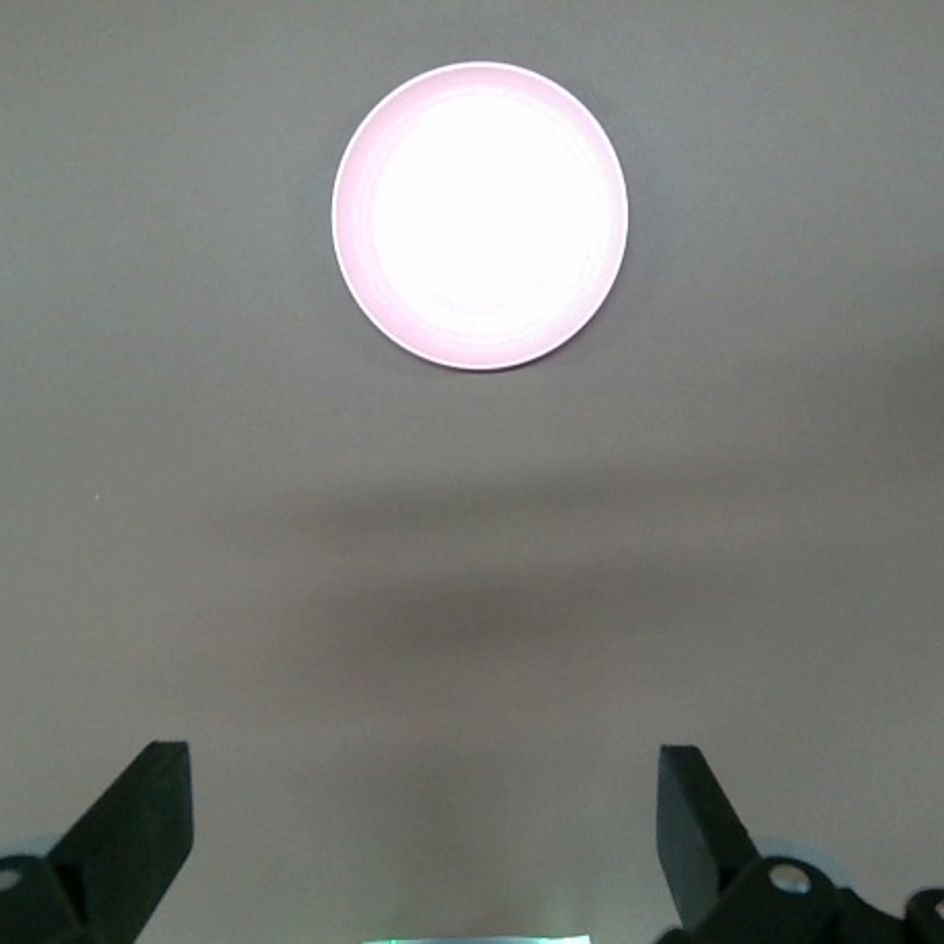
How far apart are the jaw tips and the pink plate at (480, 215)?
about 44.2 cm
